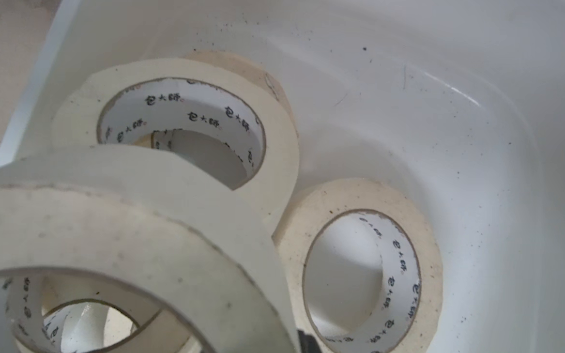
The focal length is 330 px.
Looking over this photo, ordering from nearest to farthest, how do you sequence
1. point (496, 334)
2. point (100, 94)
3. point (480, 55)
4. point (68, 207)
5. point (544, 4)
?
point (68, 207)
point (100, 94)
point (544, 4)
point (480, 55)
point (496, 334)

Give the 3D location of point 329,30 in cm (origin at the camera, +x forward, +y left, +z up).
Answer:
(25.4, -3.6, 10.5)

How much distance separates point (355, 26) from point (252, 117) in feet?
0.402

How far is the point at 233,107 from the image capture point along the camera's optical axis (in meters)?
0.193

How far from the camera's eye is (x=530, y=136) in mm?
247

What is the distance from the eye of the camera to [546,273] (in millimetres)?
230

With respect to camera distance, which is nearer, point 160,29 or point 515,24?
point 515,24

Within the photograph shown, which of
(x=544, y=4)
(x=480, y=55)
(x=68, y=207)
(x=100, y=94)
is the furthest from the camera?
(x=480, y=55)

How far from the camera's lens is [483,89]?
9.89 inches

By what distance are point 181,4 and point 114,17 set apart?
0.195ft

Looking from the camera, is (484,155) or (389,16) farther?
(484,155)

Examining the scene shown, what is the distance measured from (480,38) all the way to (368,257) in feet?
0.521

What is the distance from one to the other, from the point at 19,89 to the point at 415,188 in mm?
329

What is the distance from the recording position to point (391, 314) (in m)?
0.225

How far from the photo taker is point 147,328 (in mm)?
144

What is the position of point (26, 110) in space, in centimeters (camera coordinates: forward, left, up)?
(16.5, 13.7, 3.3)

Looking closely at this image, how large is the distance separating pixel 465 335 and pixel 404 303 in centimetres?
7.4

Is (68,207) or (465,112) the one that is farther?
(465,112)

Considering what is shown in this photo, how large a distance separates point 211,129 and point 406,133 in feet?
0.489

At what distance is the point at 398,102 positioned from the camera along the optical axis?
0.847 ft

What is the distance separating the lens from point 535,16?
188 millimetres

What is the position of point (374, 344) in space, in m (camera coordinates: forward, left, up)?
(0.214, -0.057, -0.099)

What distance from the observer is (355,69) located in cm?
25.8
